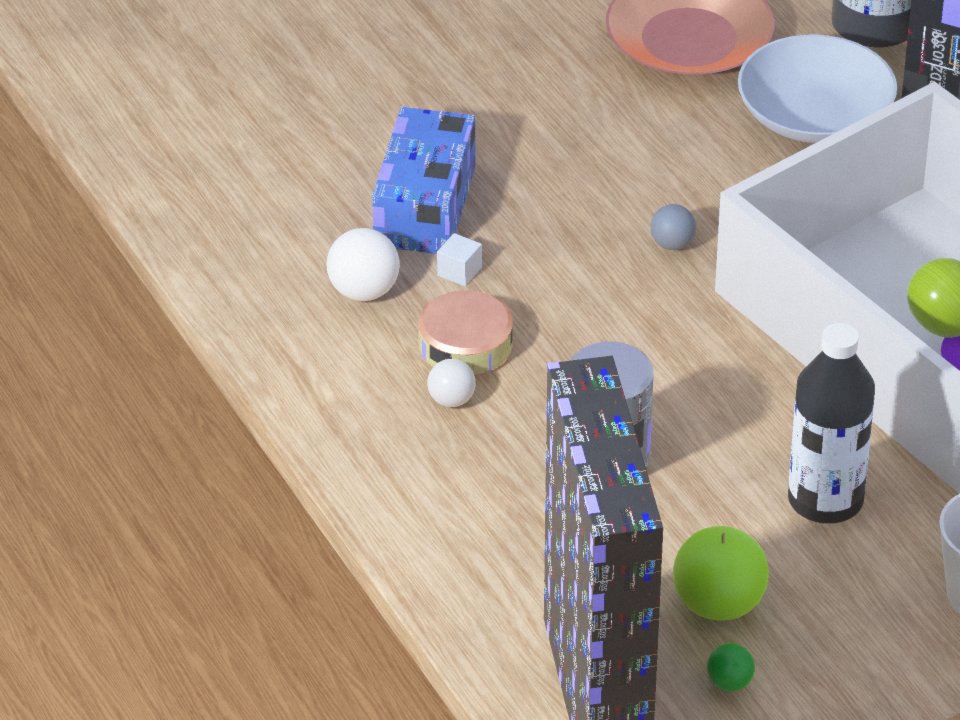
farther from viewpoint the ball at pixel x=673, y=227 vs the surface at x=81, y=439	surface at x=81, y=439
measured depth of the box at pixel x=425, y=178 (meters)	3.35
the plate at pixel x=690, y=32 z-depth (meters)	3.61
